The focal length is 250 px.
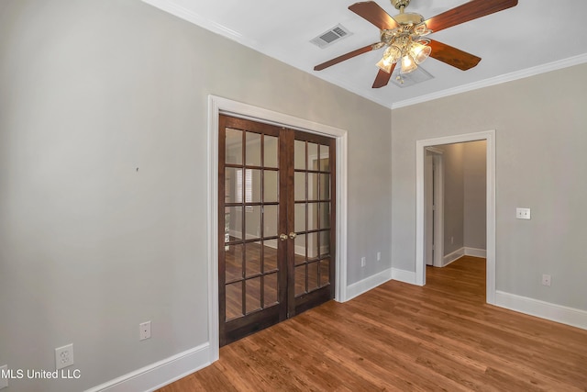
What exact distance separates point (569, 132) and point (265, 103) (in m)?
3.19

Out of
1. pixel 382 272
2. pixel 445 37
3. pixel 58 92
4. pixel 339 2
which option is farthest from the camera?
pixel 382 272

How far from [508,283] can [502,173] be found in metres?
1.32

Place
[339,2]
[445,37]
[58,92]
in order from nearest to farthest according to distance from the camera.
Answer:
[58,92]
[339,2]
[445,37]

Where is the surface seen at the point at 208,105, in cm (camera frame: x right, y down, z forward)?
(-69, -74, 207)

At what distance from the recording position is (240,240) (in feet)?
7.67

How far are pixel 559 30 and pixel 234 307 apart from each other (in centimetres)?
371

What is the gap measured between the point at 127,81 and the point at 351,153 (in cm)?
251

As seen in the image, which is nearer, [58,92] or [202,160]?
[58,92]

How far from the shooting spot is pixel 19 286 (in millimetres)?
1378

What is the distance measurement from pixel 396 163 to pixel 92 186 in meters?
3.80

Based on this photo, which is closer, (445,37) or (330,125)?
(445,37)

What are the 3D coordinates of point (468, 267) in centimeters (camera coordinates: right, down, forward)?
(317, 130, 463)

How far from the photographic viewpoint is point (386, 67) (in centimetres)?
189

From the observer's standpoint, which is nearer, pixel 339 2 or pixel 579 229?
pixel 339 2

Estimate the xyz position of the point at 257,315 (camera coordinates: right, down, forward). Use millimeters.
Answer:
(-353, 1163, 2484)

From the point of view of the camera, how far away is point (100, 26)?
1605mm

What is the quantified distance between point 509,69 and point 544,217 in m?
1.69

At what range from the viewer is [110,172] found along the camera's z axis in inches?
64.5

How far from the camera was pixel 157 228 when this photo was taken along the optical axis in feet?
5.99

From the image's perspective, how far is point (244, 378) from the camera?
74.8 inches

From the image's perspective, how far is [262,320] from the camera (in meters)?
2.53

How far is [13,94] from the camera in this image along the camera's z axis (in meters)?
1.35
